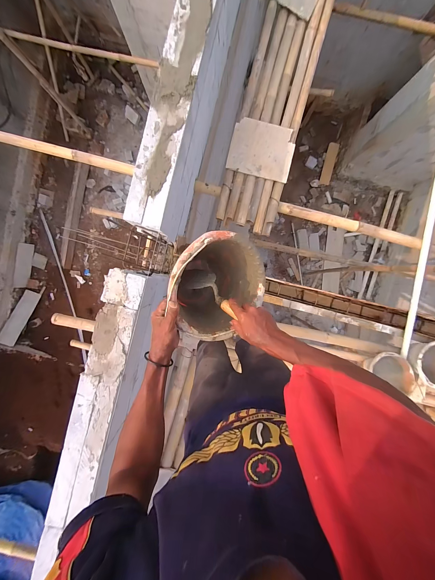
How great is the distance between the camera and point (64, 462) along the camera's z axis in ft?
2.927

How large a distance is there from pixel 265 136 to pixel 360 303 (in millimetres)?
1169

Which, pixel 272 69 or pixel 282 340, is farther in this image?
pixel 272 69

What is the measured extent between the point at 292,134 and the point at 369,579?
5.575 ft

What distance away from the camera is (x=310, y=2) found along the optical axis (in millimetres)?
1301

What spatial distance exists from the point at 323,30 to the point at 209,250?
168.2 centimetres

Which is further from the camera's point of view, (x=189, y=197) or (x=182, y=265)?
(x=189, y=197)

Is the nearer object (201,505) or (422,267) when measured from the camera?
(201,505)

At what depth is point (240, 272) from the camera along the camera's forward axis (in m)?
0.644

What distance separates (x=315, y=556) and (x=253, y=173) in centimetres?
151.1

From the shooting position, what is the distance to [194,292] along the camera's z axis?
2.231 feet

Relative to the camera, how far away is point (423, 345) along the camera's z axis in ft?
4.136

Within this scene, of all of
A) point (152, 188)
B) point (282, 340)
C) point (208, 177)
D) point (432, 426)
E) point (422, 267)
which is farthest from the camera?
point (208, 177)

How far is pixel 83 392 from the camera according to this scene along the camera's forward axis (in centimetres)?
89.5

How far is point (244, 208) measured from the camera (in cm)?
140.6

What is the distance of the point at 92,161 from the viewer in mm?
1472

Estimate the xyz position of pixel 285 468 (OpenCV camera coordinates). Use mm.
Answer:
(69, 181, 230)

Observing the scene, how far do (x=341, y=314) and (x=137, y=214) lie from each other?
123.8 cm

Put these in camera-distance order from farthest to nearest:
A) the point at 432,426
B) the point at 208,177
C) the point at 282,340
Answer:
the point at 208,177 → the point at 282,340 → the point at 432,426

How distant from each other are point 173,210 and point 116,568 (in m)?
1.071

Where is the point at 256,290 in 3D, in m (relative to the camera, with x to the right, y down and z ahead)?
(0.104, 0.000, 0.600)

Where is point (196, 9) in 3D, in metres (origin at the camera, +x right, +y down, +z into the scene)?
(-0.083, -1.086, 0.876)

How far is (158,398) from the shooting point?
0.444m
